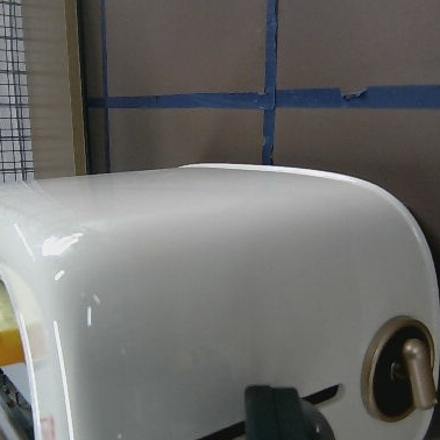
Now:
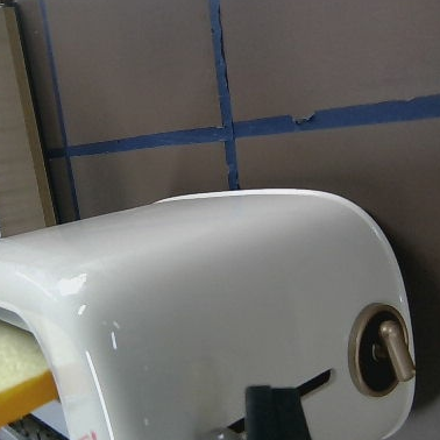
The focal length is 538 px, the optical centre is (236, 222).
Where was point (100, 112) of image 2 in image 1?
[143, 64]
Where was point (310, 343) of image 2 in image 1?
[317, 351]
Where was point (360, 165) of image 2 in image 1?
[410, 156]
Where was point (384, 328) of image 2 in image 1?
[409, 347]
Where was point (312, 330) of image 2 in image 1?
[322, 335]
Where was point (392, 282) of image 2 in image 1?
[427, 295]
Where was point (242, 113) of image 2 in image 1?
[287, 81]
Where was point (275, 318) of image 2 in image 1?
[280, 316]
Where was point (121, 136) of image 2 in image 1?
[160, 93]
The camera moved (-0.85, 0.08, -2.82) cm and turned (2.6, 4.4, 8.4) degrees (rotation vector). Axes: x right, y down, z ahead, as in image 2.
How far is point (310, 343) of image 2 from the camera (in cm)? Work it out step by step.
Same point in image 1: (317, 351)
Lens distortion: small
Without the rotation = (317, 351) rotated by (-2.6, -4.4, -8.4) degrees = (296, 365)
Shift in y = 365 − 343 = 22 px
Pixels from centre = 365 − 222 = 143 px
Depth = (focal length × move down − pixels from centre × move ahead) / shift = (538 × 0.08 − 143 × (-2.82)) / 22 = (43.04 − (-403.26)) / 22 = 446.3 / 22 = 20.3 cm
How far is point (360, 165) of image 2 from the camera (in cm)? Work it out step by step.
Same point in image 1: (410, 156)
Lens distortion: small
Without the rotation = (410, 156) rotated by (-2.6, -4.4, -8.4) degrees = (355, 161)
Shift in x = 355 − 360 = -5 px, too small to triangulate
Estimated depth ≈ 27.3 cm
